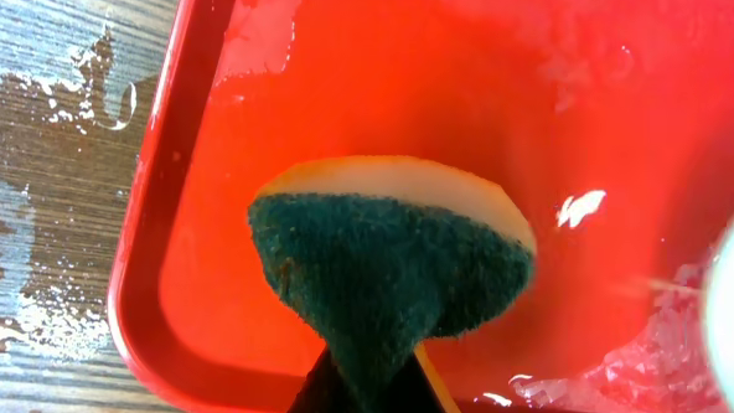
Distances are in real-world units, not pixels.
Prompt: Tell me the distance between pixel x=81, y=275 and pixel x=595, y=378.
Response: About 0.260 m

Prompt: Tell me the distance between pixel x=248, y=297 and pixel x=437, y=342.
Response: About 0.092 m

Prompt: Tell me the distance between pixel x=523, y=346 and pixel x=200, y=135.
Response: About 0.184 m

Prompt: Between pixel x=248, y=297 and pixel x=523, y=346, which is nearer the lens?
Response: Pixel x=248, y=297

Prompt: Pixel x=200, y=135: more than 0.06 m from the lens or not?
Response: Yes

Prompt: Distance of pixel x=81, y=275 from the lens?
Response: About 0.148 m

